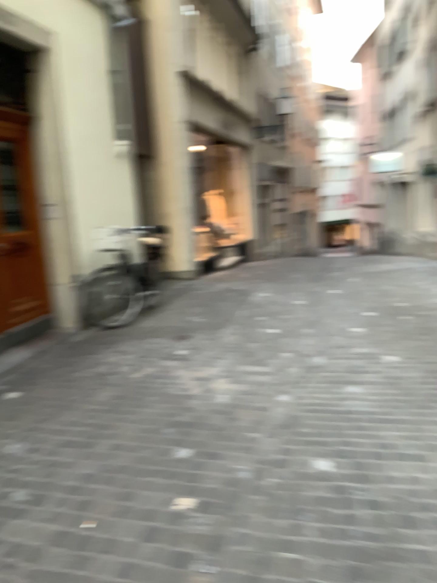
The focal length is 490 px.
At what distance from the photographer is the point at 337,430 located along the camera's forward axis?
2893 mm

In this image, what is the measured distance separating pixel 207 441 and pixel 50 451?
2.93 ft

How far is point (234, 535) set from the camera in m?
2.07

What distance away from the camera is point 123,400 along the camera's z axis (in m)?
3.45

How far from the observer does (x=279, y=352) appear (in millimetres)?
4391

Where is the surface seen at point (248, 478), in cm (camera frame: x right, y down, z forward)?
(14, 95, 247)

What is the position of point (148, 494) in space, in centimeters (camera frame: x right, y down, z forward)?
(-34, 98, 237)

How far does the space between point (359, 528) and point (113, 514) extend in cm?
108

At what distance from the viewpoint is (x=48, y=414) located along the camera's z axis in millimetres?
3270

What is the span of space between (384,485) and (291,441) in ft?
1.98

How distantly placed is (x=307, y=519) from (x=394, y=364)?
2.08 metres

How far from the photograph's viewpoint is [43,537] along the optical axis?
6.87 feet

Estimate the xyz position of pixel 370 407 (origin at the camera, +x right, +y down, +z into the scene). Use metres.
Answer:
(0.97, 0.76, 3.16)

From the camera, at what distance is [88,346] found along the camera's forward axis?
477 cm

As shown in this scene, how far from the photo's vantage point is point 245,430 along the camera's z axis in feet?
9.73

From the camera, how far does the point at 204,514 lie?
221 centimetres

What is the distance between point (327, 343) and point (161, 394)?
1.76 meters
